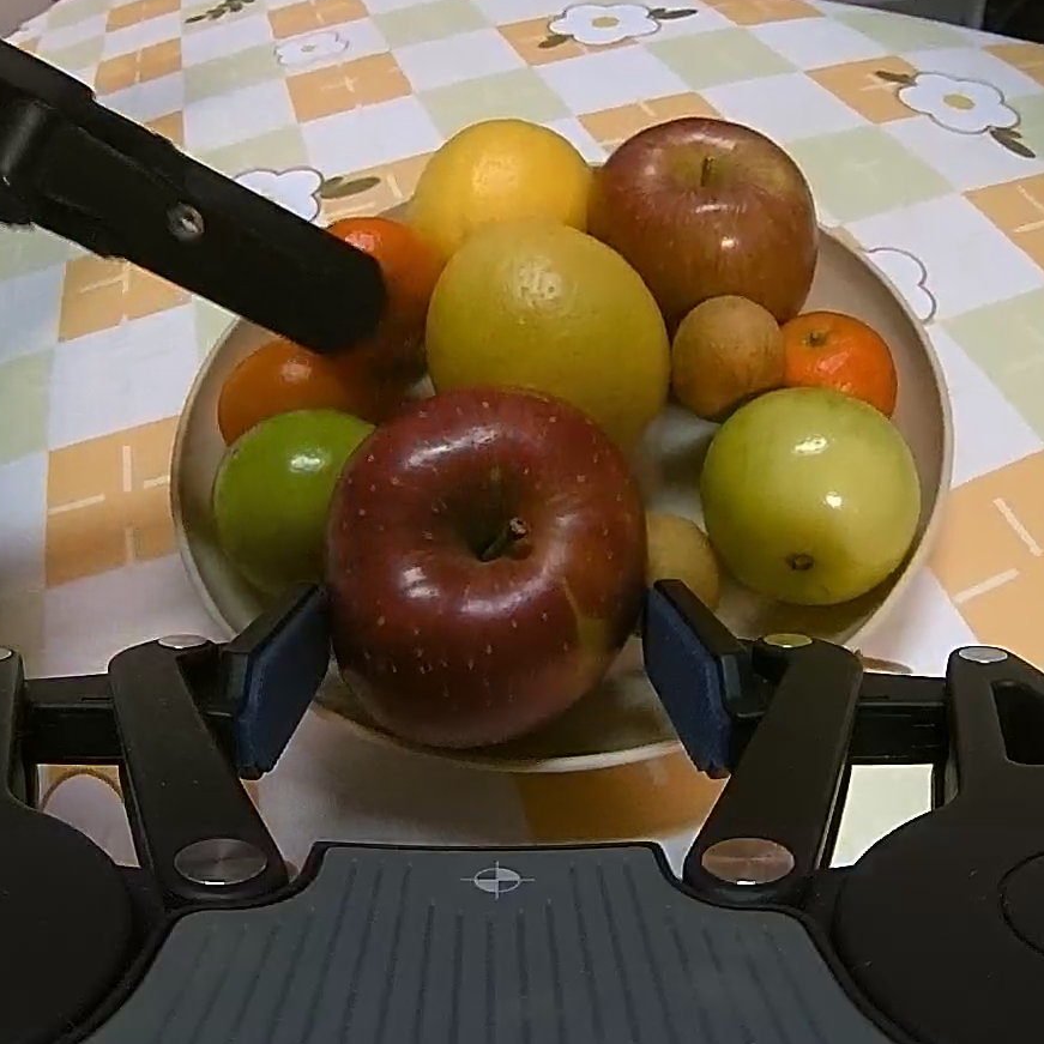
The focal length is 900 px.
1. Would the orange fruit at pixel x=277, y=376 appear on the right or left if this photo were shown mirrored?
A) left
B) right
B
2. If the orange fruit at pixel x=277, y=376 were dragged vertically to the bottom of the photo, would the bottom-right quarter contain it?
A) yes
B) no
B
